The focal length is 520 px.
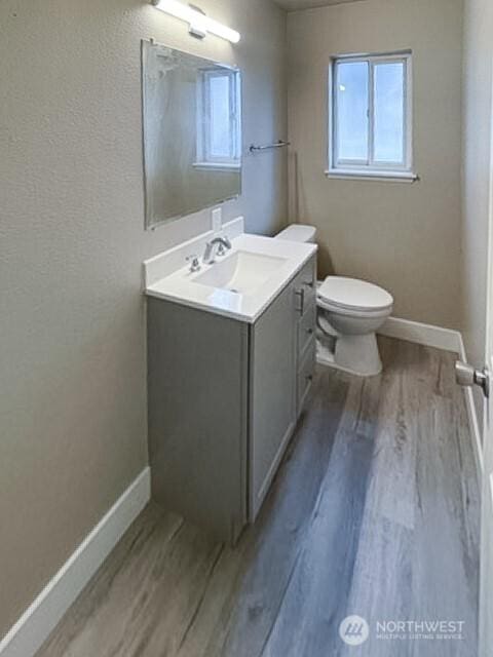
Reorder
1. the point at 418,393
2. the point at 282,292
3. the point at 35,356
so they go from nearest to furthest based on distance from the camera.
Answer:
the point at 35,356
the point at 282,292
the point at 418,393

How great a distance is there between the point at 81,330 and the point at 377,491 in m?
1.34

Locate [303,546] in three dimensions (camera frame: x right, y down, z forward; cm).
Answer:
(20, 77, 184)

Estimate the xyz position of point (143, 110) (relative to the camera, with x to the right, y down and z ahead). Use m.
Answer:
(-0.35, -0.75, 1.79)

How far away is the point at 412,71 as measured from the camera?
3.14 meters

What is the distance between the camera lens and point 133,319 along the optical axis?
72.5 inches

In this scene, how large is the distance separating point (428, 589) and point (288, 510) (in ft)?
1.85

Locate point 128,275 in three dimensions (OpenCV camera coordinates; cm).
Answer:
(-40, -18, 179)

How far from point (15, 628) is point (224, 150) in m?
2.09

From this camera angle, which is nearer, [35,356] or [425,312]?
[35,356]

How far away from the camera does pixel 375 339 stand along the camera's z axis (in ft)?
10.6

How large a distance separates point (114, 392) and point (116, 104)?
93 centimetres

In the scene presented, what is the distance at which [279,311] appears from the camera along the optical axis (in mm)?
2025

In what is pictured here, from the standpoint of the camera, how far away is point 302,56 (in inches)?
135

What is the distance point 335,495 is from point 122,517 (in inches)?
32.7

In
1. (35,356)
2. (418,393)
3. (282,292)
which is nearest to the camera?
(35,356)

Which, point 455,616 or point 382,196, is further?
point 382,196

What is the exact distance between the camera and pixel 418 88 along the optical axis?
3139 millimetres

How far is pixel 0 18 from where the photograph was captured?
118cm

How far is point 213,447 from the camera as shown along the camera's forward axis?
1.83m

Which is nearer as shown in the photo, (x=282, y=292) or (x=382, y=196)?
(x=282, y=292)

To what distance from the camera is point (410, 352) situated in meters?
3.42

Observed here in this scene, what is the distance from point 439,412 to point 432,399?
13 centimetres
